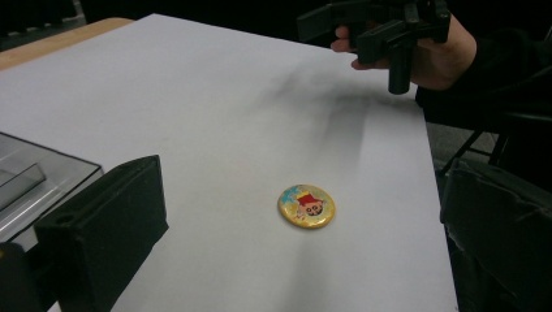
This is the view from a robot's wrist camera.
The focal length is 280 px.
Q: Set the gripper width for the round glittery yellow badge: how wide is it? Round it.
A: Maybe 4 cm.
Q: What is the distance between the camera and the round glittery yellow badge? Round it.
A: I'd say 22 cm.
